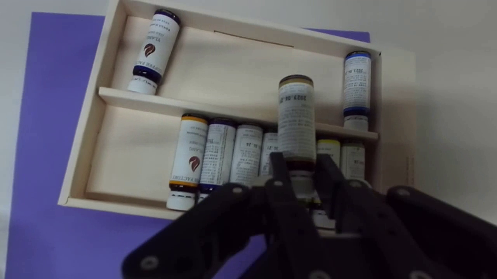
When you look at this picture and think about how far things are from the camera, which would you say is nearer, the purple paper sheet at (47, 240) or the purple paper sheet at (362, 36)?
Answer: The purple paper sheet at (47, 240)
